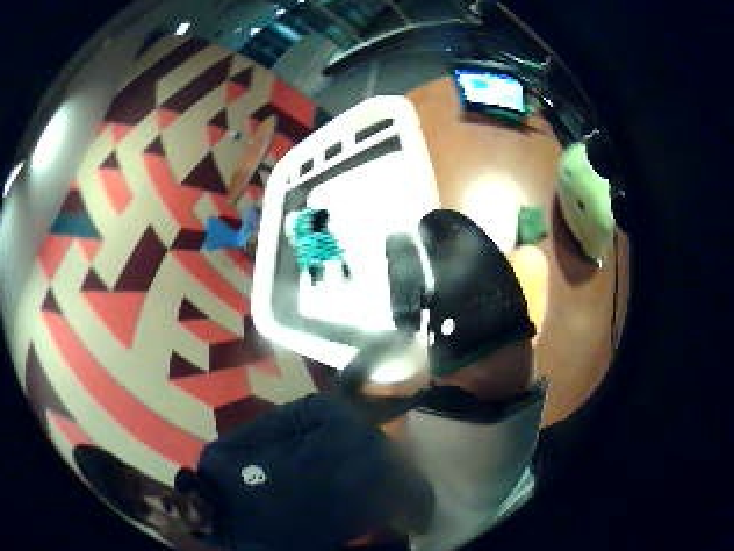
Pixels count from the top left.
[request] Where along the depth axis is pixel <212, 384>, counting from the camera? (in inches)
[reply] 30.2 inches.
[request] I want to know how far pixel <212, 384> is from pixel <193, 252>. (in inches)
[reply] 54.6 inches.
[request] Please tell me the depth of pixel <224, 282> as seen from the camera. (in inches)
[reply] 58.0 inches.
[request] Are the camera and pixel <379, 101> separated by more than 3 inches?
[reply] Yes.
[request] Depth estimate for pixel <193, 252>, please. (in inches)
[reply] 51.3 inches.
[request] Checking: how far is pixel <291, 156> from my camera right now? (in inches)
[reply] 11.7 inches.
